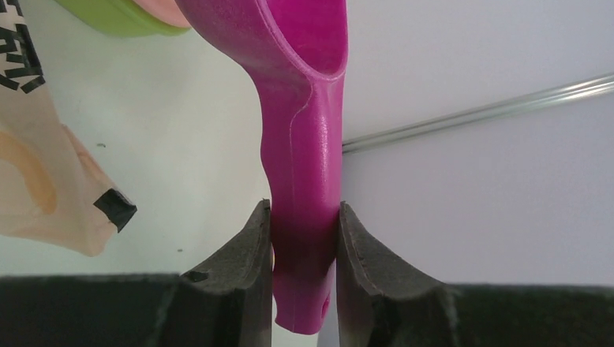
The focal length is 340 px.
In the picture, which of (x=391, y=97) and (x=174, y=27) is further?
(x=391, y=97)

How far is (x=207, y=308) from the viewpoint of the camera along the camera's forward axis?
44 mm

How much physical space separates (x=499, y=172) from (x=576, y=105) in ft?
0.741

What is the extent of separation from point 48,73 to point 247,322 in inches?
13.52

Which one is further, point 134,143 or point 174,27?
point 134,143

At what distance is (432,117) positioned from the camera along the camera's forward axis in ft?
2.808

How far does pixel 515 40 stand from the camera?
67.2 cm

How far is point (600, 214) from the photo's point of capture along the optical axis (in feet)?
1.885

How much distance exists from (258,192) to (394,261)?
1.544ft

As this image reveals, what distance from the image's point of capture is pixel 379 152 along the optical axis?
3.004ft

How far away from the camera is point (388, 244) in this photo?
2.412ft

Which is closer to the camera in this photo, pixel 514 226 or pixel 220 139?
pixel 220 139

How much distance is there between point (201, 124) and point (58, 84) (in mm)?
175

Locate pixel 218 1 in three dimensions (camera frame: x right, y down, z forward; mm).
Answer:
(-22, -42, 82)

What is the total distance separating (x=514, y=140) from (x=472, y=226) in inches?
9.15

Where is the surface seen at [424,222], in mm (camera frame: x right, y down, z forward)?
(252, 106, 727)

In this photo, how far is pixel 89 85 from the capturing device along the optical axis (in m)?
0.331

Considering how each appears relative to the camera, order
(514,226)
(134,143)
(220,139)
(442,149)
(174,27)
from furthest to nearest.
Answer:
(442,149) > (514,226) > (220,139) > (134,143) > (174,27)

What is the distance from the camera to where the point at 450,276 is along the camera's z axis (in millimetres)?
634

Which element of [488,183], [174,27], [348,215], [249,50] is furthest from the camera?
[488,183]

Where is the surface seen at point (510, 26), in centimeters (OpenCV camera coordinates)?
(39.8, -28.8, 65.1)

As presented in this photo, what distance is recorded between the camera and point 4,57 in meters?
0.145

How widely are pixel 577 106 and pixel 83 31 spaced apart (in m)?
0.891
